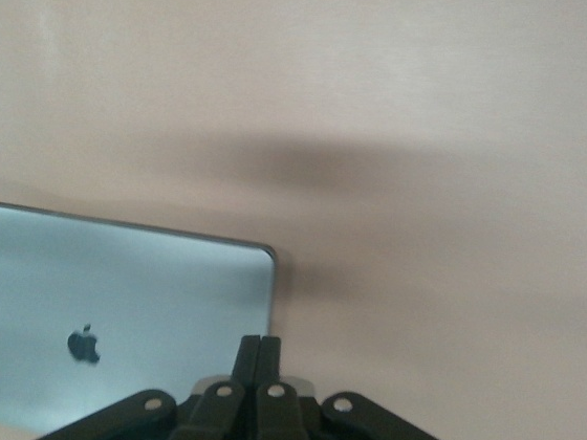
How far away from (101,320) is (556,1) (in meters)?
0.380

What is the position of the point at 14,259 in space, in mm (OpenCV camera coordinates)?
(-223, 31, 320)

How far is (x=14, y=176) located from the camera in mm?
317

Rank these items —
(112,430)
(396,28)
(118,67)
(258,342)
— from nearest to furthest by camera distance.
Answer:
(112,430)
(258,342)
(396,28)
(118,67)

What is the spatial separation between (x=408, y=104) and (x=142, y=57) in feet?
0.606

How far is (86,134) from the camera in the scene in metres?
0.299

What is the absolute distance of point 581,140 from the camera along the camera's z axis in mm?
250

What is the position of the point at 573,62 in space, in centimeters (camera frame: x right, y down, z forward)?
(16.7, -9.4, 24.0)

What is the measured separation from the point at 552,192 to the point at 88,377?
1.245 feet

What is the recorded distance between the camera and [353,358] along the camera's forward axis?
31.0 cm

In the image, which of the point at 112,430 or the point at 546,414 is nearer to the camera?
the point at 112,430

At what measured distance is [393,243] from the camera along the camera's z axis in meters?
0.284

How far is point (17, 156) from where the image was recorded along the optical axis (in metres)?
0.312

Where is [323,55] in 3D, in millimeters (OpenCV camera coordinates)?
(19, -107, 261)

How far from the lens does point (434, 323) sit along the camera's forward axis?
0.293 meters

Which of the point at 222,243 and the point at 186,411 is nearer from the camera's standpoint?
the point at 186,411

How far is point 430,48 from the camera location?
250 mm

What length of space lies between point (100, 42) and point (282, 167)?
15.6 cm

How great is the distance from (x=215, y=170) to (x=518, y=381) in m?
0.267

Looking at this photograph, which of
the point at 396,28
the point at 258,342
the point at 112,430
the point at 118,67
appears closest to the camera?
the point at 112,430

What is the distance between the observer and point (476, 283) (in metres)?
0.282

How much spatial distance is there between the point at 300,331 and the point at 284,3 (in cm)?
23.1
